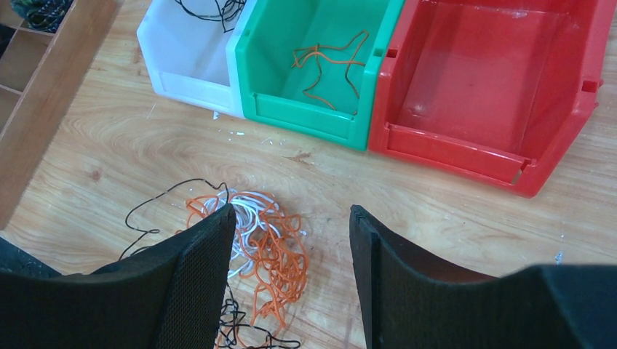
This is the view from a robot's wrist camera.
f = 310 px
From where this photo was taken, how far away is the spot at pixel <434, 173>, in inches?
10.3 in
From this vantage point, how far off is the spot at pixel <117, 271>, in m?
0.071 m
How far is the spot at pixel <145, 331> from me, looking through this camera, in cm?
6.5 cm
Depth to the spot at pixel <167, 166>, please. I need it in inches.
13.7 in
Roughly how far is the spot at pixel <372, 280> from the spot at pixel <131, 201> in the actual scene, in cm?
33.5 cm
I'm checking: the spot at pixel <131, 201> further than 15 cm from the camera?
yep
